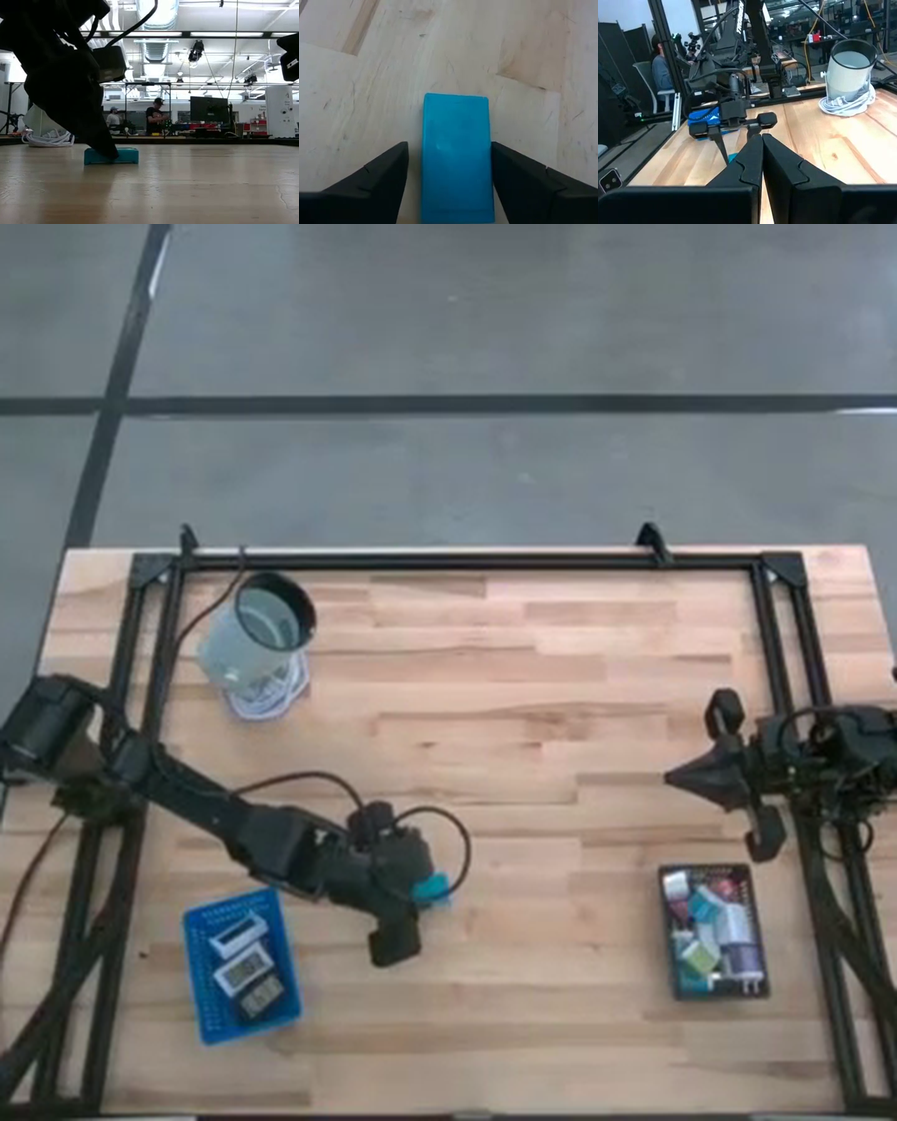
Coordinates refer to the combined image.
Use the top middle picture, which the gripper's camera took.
Distance between end-effector fingertips and the teal block at (x=455, y=155)? [metres] Leave out the unit.
0.015
